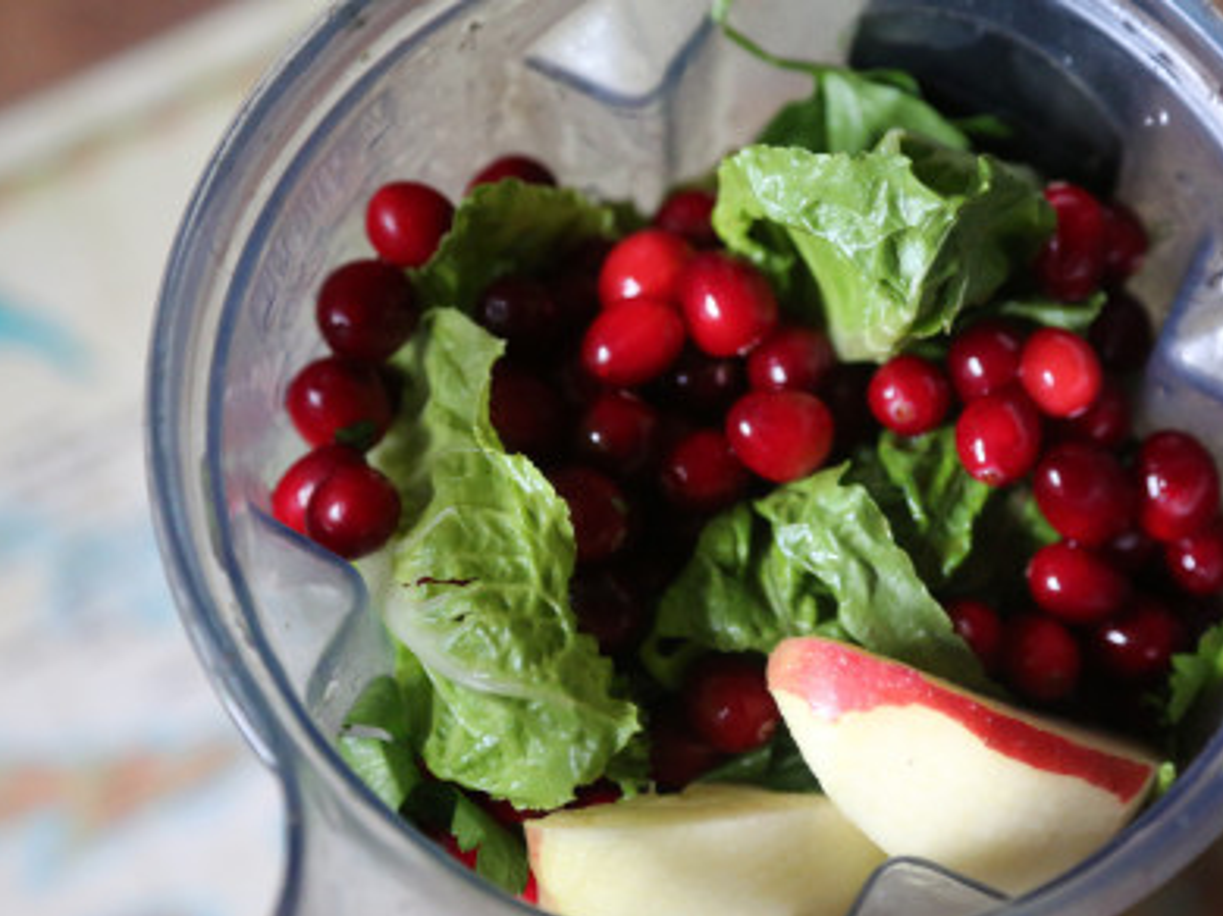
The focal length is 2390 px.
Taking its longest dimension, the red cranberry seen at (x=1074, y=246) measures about 1.7cm.
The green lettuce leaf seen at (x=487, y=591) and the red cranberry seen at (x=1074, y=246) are 10.1cm apart.
